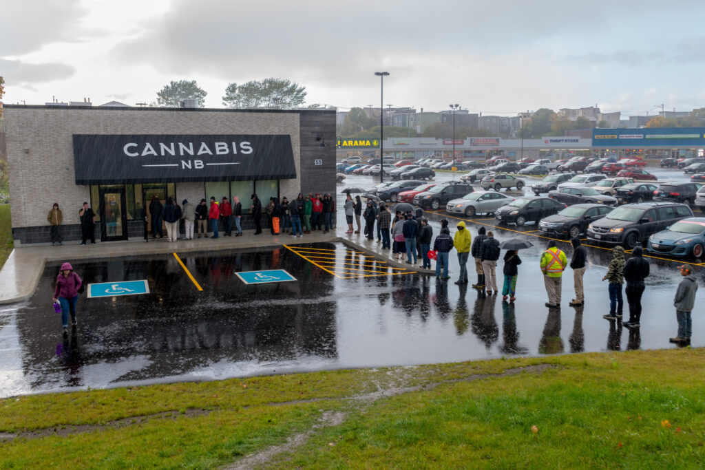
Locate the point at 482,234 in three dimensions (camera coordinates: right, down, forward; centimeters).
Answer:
(360, -2, 1722)

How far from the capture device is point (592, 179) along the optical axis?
48344mm

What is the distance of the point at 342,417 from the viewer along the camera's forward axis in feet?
27.1

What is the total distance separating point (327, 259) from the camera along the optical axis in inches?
864

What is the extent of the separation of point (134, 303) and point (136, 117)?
11.5 m

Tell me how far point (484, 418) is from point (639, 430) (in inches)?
68.4

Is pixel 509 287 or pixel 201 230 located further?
pixel 201 230

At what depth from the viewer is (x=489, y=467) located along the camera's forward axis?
6.25 meters

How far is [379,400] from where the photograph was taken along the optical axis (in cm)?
913

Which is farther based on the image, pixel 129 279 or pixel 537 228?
pixel 537 228

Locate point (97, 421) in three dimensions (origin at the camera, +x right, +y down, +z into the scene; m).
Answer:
(-3.50, 2.56, 8.53)

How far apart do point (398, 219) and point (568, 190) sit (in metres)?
20.7

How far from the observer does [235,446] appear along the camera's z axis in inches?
284

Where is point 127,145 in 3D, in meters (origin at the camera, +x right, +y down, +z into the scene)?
(-8.90, -3.53, 24.53)

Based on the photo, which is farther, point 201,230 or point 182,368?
point 201,230

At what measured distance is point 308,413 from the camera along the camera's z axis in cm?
841

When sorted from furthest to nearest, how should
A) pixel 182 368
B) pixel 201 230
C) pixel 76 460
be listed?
1. pixel 201 230
2. pixel 182 368
3. pixel 76 460

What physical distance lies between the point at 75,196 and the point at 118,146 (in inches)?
100

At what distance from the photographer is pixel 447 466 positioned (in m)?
6.36

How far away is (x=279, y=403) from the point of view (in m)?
9.18

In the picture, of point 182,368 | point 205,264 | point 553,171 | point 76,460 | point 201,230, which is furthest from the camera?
point 553,171

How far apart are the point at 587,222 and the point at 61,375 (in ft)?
73.5

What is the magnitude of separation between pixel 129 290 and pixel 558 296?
451 inches
